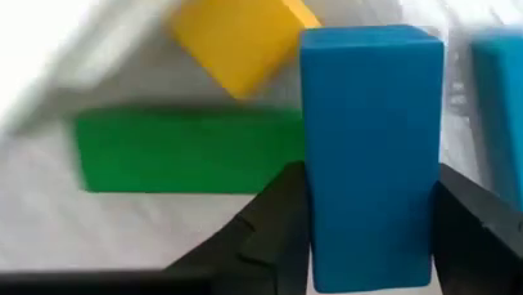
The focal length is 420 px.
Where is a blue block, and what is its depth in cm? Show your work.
Pixel: (372, 67)
Opposite edges: (306, 159), (437, 159)
Span in pixels = 437 - 306 = 131 px
Actual span ~ 2.9 cm
Depth = focal length * actual span / span in pixels = 420 * 2.9 / 131 = 9.3 cm
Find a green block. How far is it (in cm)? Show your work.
Pixel: (152, 150)
Opposite edges: (188, 192), (189, 109)
Span in pixels = sqrt((189 - 188)**2 + (192 - 109)**2) = 83 px
Actual span ~ 2.8 cm
Depth = focal length * actual span / span in pixels = 420 * 2.8 / 83 = 14.2 cm
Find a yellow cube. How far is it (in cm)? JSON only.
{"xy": [238, 23], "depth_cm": 11.0}
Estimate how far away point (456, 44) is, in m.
0.14
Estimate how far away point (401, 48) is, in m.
0.08
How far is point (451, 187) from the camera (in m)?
0.09
